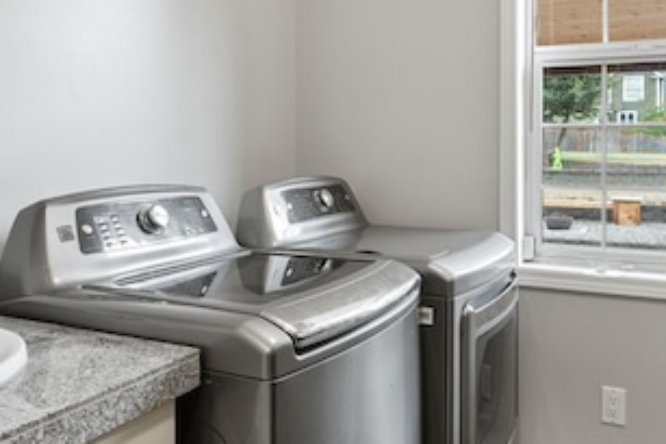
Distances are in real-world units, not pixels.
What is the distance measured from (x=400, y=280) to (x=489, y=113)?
1137mm

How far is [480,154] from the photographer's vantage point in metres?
2.54

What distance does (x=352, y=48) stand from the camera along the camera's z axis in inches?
107

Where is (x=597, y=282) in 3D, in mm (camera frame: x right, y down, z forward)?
(890, 198, 2380)

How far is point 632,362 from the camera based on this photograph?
93.5 inches

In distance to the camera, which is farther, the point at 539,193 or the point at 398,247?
the point at 539,193

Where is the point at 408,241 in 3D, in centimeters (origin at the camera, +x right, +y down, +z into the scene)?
(23, 5, 215)

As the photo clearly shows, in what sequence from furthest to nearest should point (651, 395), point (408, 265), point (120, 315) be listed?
point (651, 395) → point (408, 265) → point (120, 315)

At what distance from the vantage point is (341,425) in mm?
1347

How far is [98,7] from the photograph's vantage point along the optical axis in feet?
6.10

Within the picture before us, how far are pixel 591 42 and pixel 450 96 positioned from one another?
1.75ft

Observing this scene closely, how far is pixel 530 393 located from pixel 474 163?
84 cm

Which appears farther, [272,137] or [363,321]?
[272,137]

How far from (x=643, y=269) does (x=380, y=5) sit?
136cm

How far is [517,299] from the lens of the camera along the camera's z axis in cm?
242

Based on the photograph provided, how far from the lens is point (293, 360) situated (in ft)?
3.90

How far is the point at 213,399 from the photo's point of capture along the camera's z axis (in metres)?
1.20

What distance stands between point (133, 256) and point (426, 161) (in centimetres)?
133

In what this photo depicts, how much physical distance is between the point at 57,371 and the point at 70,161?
0.87 m

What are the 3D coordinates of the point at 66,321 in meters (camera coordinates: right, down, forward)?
(-0.51, 0.19, 1.35)

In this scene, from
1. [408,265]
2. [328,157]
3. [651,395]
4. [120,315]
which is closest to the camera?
[120,315]

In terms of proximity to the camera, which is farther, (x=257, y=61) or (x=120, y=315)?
(x=257, y=61)

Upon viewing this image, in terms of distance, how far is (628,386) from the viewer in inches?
93.9
